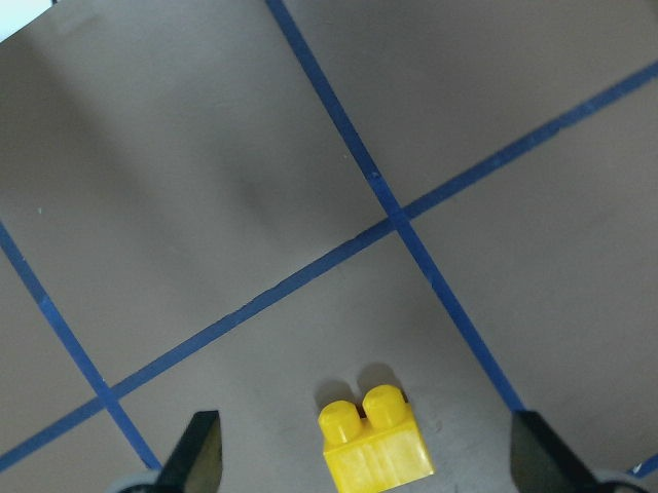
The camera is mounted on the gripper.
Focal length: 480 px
<question>camera to the surface at (611, 39) distance pls
A: 31 cm B: 62 cm</question>
<answer>A</answer>
<question>Give the depth of the yellow block at (374, 443) relative to the camera.
A: 53 cm B: 30 cm C: 17 cm</question>
<answer>B</answer>
<question>camera to the surface at (118, 416) distance pls
A: 34 cm B: 17 cm</question>
<answer>A</answer>
<question>distance camera the surface at (625, 326)
A: 20 cm B: 32 cm C: 8 cm D: 13 cm</question>
<answer>B</answer>
<question>I'd like to know the distance between the surface at (118, 416) and the yellow block at (374, 443).
A: 18 cm B: 35 cm</question>
<answer>A</answer>
<question>Roughly how far is the surface at (94, 244) from the surface at (263, 38) in the actual scene?
A: 31 cm B: 11 cm C: 18 cm</question>
<answer>C</answer>
